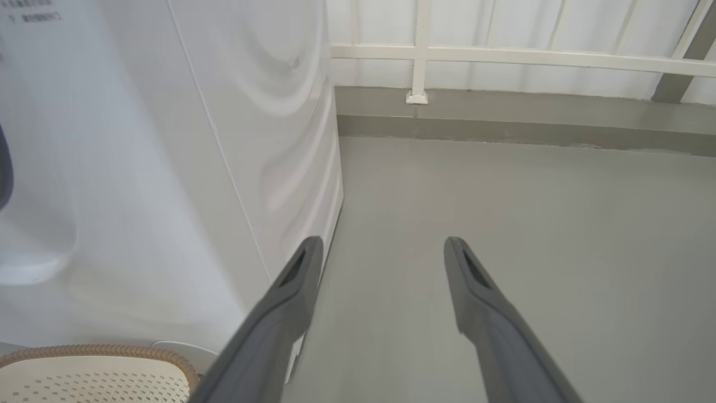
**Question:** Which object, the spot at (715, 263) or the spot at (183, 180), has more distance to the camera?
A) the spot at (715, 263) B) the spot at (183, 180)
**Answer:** A

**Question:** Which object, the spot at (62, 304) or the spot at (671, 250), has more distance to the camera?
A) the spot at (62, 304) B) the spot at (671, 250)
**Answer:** B

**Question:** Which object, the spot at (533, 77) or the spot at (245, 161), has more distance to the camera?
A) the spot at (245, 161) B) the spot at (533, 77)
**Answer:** B

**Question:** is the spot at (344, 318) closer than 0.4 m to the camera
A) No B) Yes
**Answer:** A

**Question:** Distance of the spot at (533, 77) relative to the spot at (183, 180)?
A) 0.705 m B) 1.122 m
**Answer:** B

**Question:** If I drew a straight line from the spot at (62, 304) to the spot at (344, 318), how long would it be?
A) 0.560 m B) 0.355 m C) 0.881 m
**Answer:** B

